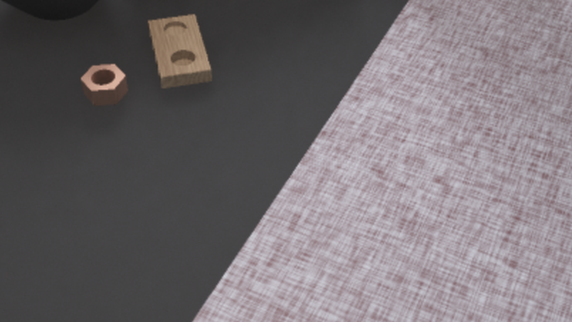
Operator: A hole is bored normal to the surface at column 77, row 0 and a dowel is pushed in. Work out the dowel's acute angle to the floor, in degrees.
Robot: 37 degrees
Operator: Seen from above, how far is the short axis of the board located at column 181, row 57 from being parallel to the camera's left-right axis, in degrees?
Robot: 15 degrees
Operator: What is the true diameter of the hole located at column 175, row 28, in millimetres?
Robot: 17mm
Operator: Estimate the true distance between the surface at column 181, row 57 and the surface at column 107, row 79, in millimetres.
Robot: 55mm
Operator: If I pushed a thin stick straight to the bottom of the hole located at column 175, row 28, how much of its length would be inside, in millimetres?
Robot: 4mm
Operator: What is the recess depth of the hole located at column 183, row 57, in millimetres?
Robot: 8mm
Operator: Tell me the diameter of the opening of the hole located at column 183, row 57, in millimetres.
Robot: 17mm
